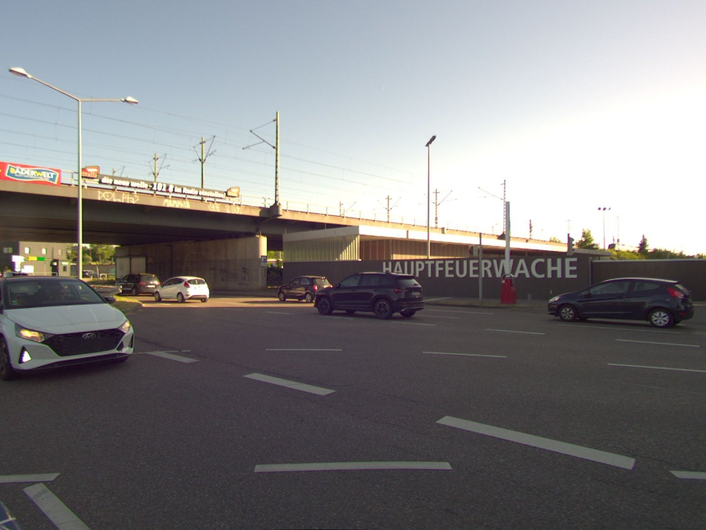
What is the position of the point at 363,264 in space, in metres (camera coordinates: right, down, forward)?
(0.75, -0.02, 32.19)

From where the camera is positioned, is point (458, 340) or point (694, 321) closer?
point (458, 340)

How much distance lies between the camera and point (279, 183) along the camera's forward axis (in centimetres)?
3816

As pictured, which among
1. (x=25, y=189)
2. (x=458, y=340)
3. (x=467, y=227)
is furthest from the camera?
(x=467, y=227)

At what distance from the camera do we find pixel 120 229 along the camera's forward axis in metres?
34.7

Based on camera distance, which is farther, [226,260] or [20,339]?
[226,260]

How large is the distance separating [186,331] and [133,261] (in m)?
46.3

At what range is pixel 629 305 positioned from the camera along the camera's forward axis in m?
14.0

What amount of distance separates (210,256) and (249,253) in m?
5.98

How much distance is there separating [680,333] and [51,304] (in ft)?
47.8

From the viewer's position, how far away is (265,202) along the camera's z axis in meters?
37.9

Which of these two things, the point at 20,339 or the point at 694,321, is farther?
the point at 694,321

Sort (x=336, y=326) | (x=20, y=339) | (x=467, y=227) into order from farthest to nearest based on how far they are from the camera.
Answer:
(x=467, y=227) → (x=336, y=326) → (x=20, y=339)

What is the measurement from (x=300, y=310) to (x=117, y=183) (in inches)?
706

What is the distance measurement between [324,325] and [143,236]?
114ft

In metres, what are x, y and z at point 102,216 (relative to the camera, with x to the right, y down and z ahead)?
(-17.97, -3.37, 30.31)

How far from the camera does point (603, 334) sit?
1170 centimetres

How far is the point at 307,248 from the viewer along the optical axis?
35.7 meters

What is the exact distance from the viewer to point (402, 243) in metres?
39.0

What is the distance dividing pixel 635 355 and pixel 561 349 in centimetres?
116

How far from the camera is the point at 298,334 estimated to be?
10.9m

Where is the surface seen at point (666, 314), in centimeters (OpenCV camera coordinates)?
(899, 139, 1339)

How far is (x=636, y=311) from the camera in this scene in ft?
45.5
